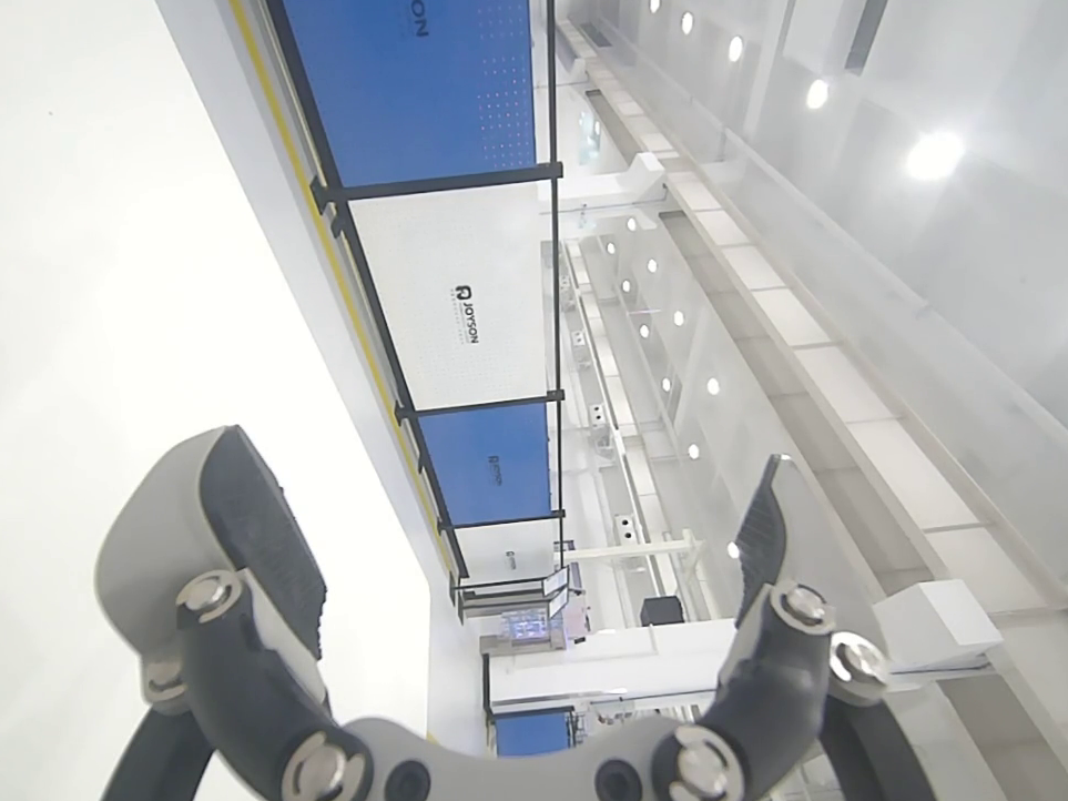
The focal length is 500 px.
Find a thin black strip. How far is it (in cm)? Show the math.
Position in the image: (538, 172)
Opposite edges: (328, 196), (562, 169)
Apparent span = √((562 − 328)² + (196 − 169)²) = 236 px
Actual span ≈ 99.0 cm
Depth = focal length × actual span ÷ apparent span = 500 × 99.0 ÷ 236 = 209.7 cm
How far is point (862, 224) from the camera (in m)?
4.137
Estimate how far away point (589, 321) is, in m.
6.754
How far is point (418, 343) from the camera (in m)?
2.635
